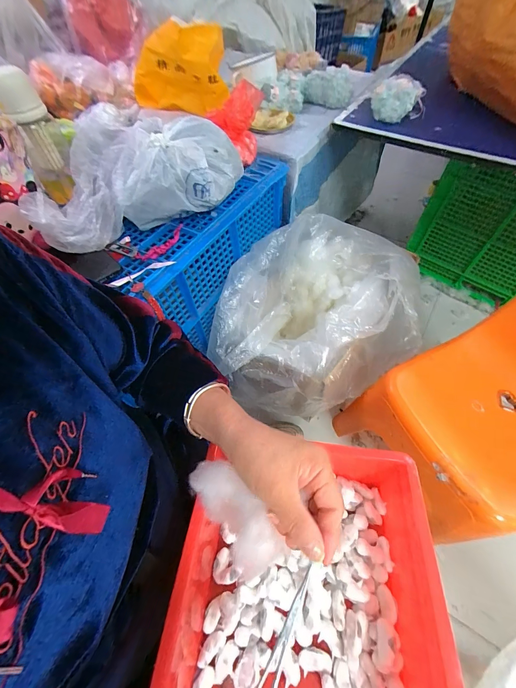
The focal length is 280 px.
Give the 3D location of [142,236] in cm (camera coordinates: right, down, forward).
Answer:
(-22.4, -20.9, 55.1)

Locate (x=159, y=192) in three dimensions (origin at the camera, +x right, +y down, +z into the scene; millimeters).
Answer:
(-163, -251, 471)

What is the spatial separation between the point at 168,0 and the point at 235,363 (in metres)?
0.936

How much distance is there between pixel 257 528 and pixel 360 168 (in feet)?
3.818

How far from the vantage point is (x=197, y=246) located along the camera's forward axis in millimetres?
535

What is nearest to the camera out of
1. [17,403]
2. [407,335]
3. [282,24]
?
[17,403]

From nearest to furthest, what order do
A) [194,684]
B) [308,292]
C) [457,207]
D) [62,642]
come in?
[62,642] < [194,684] < [308,292] < [457,207]

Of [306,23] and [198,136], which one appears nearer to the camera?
[198,136]

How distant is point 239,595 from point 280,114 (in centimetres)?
95.4

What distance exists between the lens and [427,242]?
1091 mm

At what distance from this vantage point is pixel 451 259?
1.068m

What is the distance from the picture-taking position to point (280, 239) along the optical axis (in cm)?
64.8

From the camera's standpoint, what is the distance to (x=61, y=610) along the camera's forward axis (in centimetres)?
21.7

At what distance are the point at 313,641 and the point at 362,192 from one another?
1369 millimetres

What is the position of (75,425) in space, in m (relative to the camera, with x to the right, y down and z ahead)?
(-0.153, 0.068, 0.239)

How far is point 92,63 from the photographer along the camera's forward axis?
2.286ft

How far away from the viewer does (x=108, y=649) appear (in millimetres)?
277

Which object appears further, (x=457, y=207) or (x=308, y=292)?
(x=457, y=207)

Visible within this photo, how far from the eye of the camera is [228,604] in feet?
1.028

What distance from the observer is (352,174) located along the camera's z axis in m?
1.046

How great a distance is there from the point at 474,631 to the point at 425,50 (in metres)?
1.665

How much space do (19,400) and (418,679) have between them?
1.470 ft

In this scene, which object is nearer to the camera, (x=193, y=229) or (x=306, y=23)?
(x=193, y=229)
